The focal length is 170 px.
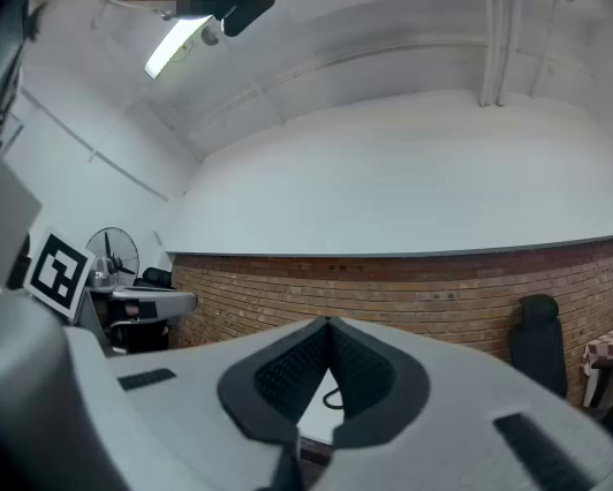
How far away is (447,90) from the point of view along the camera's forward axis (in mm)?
973

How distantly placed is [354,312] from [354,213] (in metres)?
0.606

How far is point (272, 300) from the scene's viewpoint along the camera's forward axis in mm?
1273

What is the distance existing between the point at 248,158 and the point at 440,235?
2.110 meters

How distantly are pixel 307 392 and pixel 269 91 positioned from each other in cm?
235.5

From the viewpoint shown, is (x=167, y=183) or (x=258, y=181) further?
(x=167, y=183)

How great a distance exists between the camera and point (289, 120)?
1863mm

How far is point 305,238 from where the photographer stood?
3.772 feet

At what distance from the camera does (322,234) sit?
1.101 metres

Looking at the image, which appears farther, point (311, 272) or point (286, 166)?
point (286, 166)

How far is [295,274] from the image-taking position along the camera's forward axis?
4.116 feet

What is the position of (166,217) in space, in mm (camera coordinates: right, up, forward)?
(-2183, 402, 2343)

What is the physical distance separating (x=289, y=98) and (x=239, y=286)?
2.033 m

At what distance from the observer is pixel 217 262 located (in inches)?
68.62

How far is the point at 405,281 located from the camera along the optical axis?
35.36 inches

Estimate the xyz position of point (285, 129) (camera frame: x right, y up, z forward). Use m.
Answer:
(-0.279, 1.359, 1.816)

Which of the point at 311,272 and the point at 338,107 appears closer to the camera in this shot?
the point at 311,272

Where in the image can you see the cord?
[327,399]
